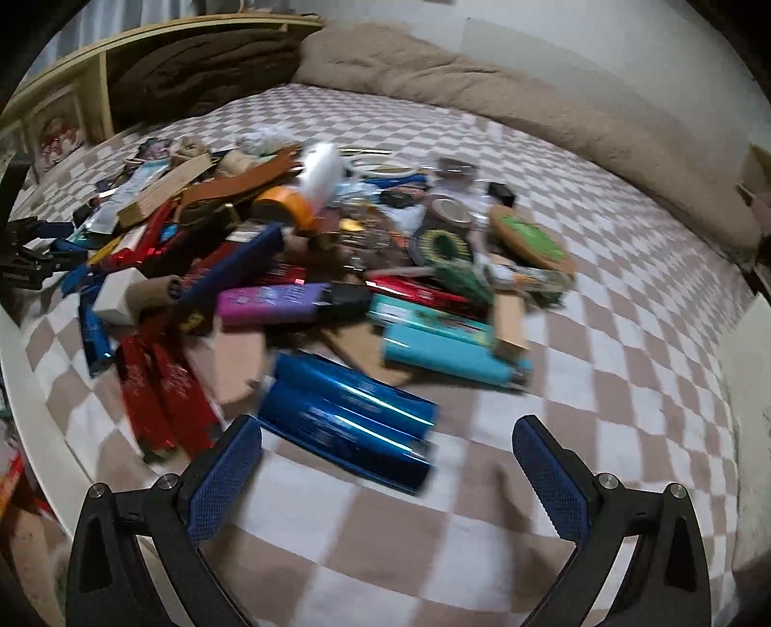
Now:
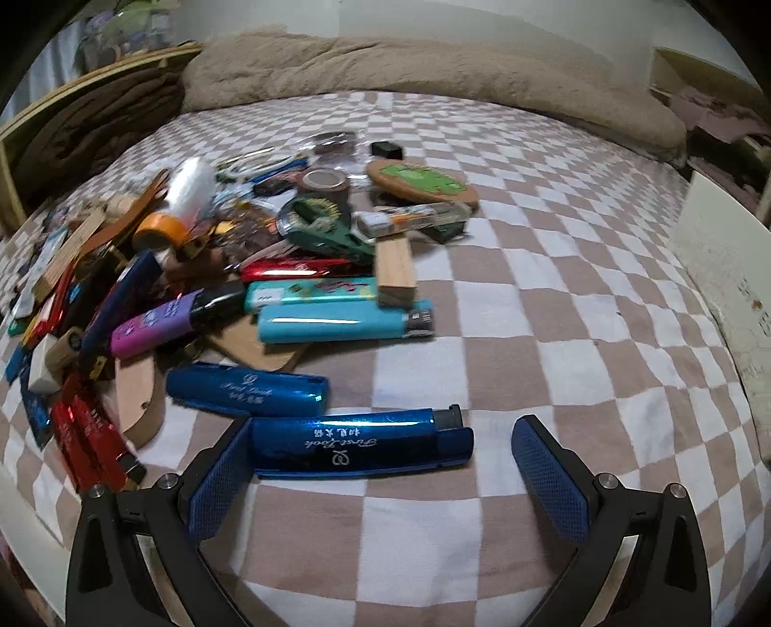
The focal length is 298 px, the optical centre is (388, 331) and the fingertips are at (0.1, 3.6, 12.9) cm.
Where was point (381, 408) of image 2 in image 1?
[477, 442]
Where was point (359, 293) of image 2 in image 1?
[474, 336]
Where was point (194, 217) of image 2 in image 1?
[320, 204]
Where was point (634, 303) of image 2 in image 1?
[675, 404]
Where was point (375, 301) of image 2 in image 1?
[488, 349]
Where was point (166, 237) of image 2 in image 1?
[291, 215]
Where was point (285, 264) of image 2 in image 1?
[408, 285]
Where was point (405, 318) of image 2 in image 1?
[509, 371]
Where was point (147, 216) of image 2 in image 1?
[273, 187]
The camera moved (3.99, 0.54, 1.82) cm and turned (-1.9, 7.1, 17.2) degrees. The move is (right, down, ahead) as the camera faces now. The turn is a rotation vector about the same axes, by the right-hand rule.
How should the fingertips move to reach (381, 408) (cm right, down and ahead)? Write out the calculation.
Match in image 1: (477, 442)
Lens distortion: too large to triangulate
Depth by eye ≈ 11.5 cm
Right of the camera = (x - centre x) × depth / focal length = (381 - 388) × 11.5 / 298 = -0.3 cm
Down from the camera = (y - centre y) × depth / focal length = (408 - 331) × 11.5 / 298 = 3.0 cm
Offset = (right, down, depth) - fingertips = (-0.3, 3.0, 11.5) - (0.1, 3.6, 12.9) = (-0.4, -0.6, -1.4) cm
Between the fingers? yes
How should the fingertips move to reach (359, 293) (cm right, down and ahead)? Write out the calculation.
Match in image 1: (474, 336)
Lens distortion: small
With the camera's turn undone = (474, 336) rotated by (1.9, -7.1, -17.2) degrees = (432, 307)
Disparity in x = 432 - 359 = 73 px
Pixels from centre = 432 - 388 = 44 px
Depth = (focal length × move right - pixels from centre × move ahead) / disparity = (298 × 3.99 - 44 × 1.82) / 73 = (1189.02 - 80.08) / 73 = 1108.94 / 73 = 15.2 cm
Right of the camera = (x - centre x) × depth / focal length = (359 - 388) × 15.2 / 298 = -1.5 cm
Down from the camera = (y - centre y) × depth / focal length = (293 - 331) × 15.2 / 298 = -1.9 cm
Offset = (right, down, depth) - fingertips = (-1.5, -1.9, 15.2) - (0.1, 3.6, 12.9) = (-1.6, -5.5, 2.3) cm
Between the fingers? no
